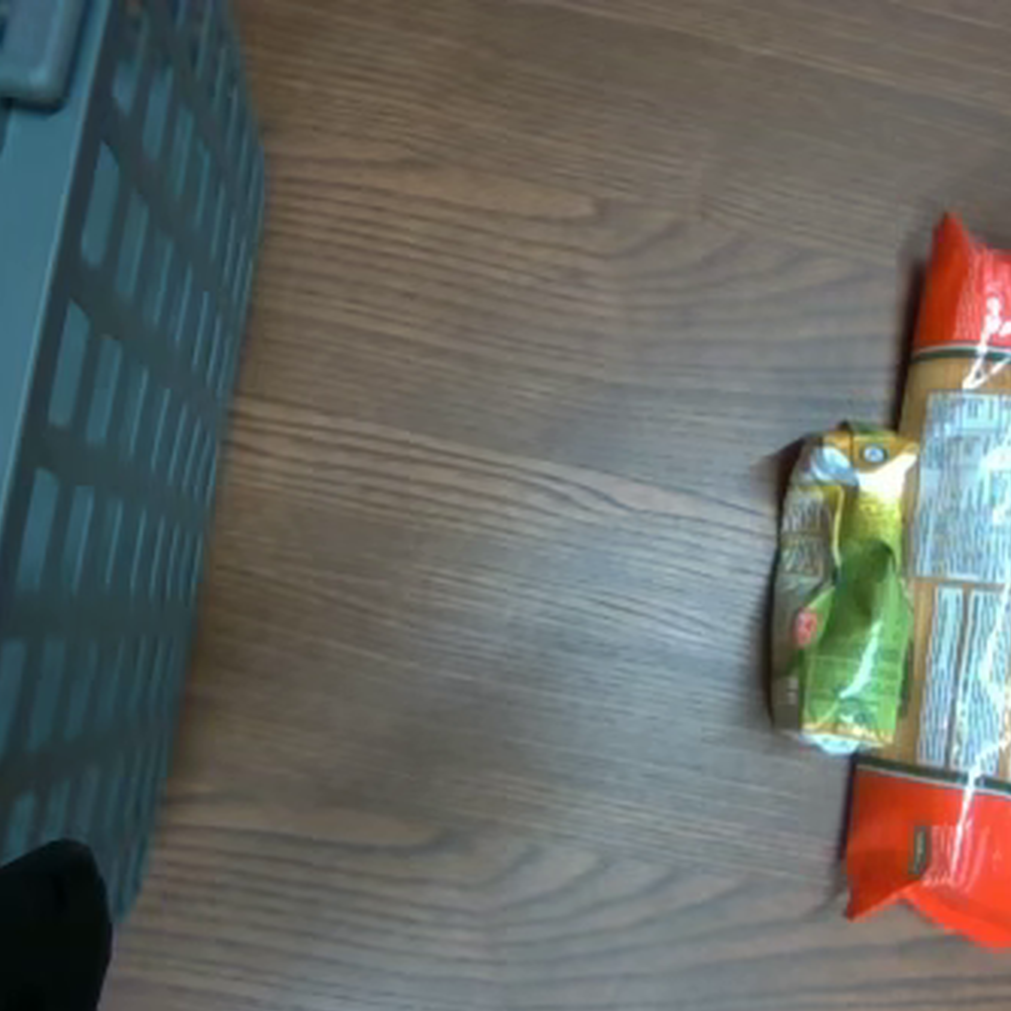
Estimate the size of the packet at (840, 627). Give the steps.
Physical span ≈ 12.8 cm
Opposite edges: (836, 751), (847, 426)
Apparent span = √((847 - 836)² + (751 - 426)²) = 325 px
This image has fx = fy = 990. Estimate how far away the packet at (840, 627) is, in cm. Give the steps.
Distance = focal length · physical span / apparent span = 990 · 12.8 / 325 = 39.0 cm
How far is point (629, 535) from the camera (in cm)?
43.7
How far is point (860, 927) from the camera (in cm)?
43.2
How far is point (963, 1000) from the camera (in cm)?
43.4
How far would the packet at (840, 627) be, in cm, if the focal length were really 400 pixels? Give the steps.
Distance = focal length · physical span / apparent span = 400 · 12.8 / 325 = 15.8 cm
